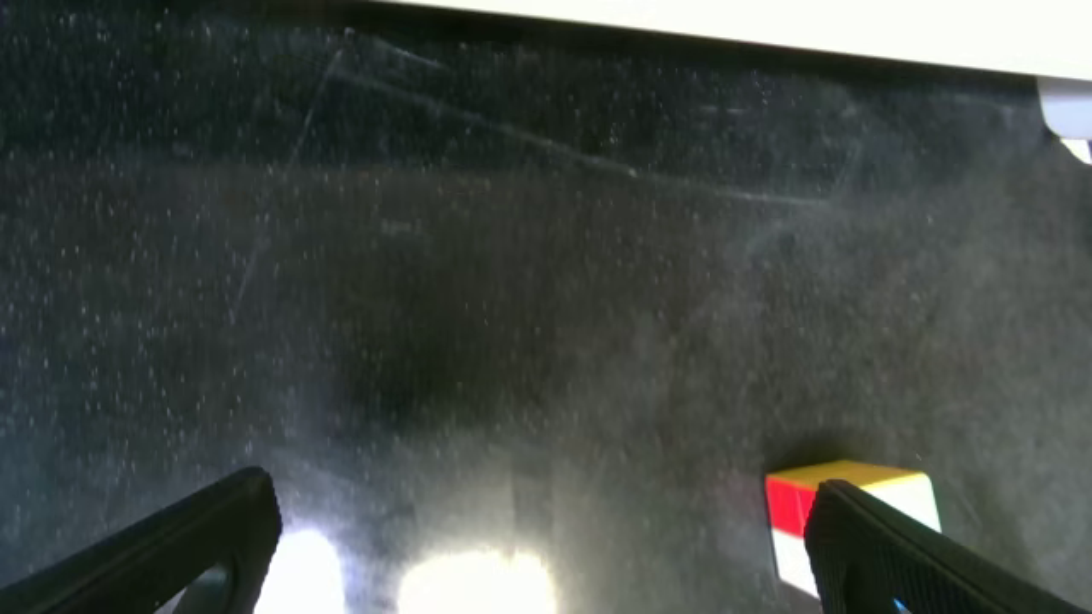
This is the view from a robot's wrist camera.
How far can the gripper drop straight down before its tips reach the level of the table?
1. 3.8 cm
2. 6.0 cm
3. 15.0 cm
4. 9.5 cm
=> 3
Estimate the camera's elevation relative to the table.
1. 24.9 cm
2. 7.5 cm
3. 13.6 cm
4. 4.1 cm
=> 1
